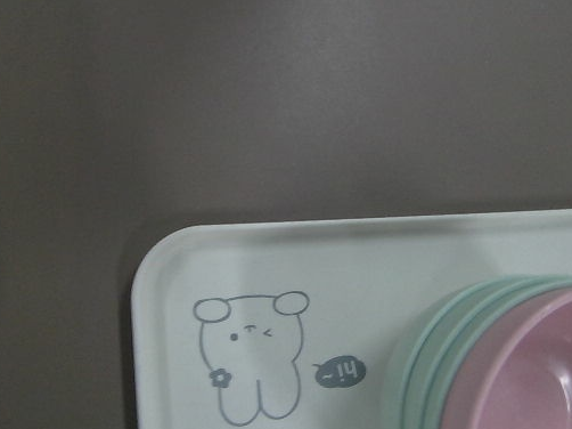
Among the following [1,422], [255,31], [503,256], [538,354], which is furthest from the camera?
[503,256]

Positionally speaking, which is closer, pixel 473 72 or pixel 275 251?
pixel 275 251

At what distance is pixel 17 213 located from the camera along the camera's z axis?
0.798ft

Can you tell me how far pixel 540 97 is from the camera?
333mm

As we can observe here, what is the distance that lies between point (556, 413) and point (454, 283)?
7.9 cm

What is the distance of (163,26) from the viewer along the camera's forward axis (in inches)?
10.67

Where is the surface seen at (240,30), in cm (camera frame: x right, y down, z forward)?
(-2.4, -9.9, 28.3)

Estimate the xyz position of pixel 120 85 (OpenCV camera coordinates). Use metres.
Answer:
(-0.083, -0.065, 0.262)

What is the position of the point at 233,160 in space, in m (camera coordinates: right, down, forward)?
(-0.028, -0.028, 0.274)

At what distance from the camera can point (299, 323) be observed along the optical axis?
273 millimetres

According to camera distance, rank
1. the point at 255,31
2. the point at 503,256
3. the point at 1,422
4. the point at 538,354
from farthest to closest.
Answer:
the point at 503,256
the point at 255,31
the point at 538,354
the point at 1,422

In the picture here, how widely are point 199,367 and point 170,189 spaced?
88 mm

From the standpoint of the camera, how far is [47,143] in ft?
0.82

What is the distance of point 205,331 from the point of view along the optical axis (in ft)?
0.85

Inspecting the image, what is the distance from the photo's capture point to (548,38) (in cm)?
34.0

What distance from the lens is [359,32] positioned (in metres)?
0.30

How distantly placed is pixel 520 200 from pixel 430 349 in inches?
5.12

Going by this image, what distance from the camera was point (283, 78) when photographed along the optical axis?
0.941 ft

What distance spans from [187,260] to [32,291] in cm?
7.1

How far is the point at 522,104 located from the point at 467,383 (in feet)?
0.64

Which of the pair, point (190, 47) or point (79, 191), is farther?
point (190, 47)

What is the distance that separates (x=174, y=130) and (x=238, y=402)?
138mm

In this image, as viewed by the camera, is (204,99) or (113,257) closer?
(113,257)
